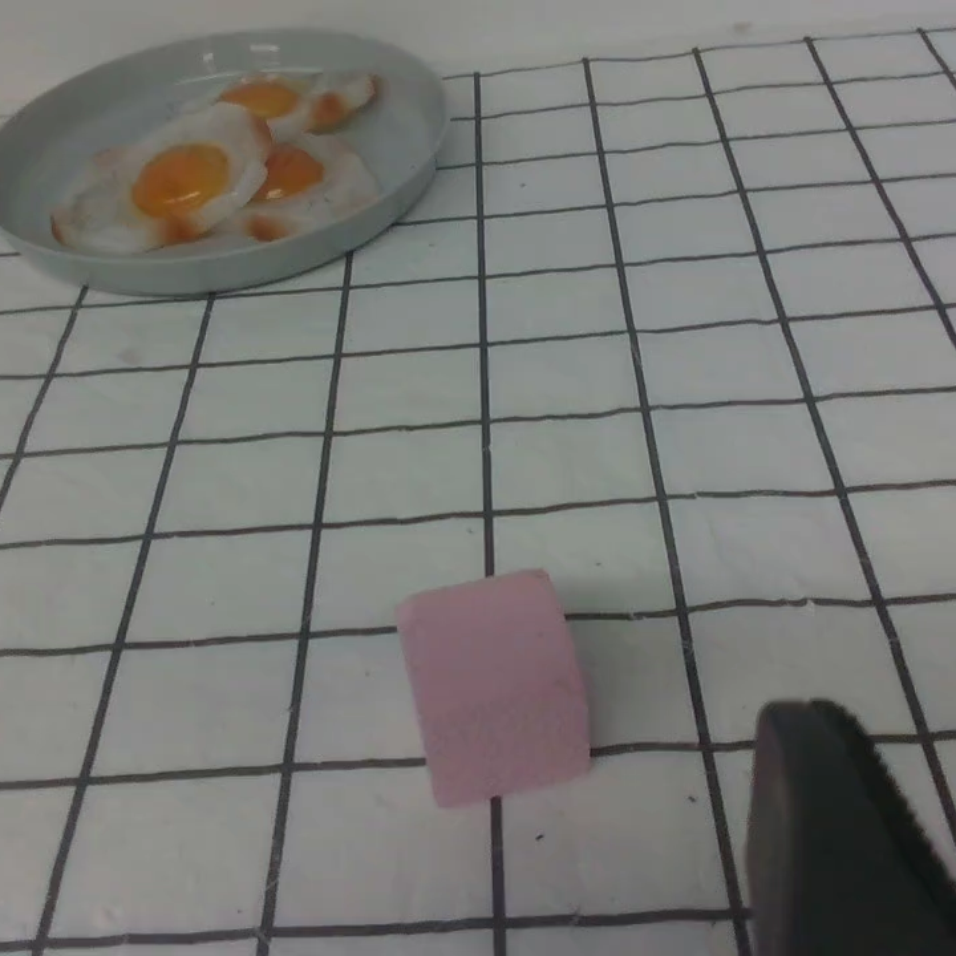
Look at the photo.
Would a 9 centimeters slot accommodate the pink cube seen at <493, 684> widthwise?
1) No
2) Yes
2) Yes
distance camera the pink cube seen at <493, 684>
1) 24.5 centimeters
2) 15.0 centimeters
1) 24.5 centimeters
